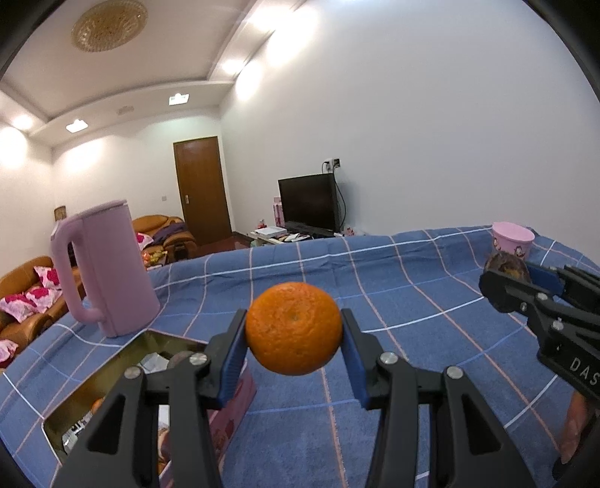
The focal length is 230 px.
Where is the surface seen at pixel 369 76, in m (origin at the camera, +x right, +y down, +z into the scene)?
(0.490, -1.166, 1.084)

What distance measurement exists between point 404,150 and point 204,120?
404.7 cm

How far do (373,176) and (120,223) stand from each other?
1450mm

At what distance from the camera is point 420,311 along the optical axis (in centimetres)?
27.6

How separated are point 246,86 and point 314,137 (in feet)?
5.77

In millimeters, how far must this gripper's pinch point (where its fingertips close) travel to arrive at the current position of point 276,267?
271

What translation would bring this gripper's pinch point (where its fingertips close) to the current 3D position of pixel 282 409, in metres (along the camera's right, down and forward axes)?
(-0.010, 0.101, 0.040)

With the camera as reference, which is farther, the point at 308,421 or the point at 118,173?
the point at 118,173

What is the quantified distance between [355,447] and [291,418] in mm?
61

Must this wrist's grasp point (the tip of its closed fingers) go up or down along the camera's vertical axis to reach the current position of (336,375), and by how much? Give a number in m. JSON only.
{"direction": "down", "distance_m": 0.082}

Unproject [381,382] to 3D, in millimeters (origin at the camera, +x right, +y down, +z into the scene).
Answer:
(31, 44, 68)

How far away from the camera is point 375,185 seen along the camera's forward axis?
139.9cm

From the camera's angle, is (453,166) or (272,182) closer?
(453,166)

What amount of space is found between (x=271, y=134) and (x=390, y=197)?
1682 millimetres

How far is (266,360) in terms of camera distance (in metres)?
0.09

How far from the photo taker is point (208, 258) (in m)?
0.43

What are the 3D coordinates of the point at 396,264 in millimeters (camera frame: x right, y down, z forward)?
(185, 13, 382)

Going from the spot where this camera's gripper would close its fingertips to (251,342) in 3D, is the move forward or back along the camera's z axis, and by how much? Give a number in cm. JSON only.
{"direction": "back", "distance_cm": 3.4}

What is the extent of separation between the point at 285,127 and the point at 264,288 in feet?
7.14

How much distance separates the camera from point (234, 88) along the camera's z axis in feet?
9.52

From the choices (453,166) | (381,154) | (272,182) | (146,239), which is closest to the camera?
(453,166)

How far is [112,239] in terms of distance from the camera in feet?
0.91

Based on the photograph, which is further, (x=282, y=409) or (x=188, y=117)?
(x=188, y=117)

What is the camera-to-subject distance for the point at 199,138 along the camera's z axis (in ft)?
12.18

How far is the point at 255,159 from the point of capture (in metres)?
2.86

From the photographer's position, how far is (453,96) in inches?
28.25

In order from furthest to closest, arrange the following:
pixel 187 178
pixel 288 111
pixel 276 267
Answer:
pixel 187 178 > pixel 288 111 > pixel 276 267
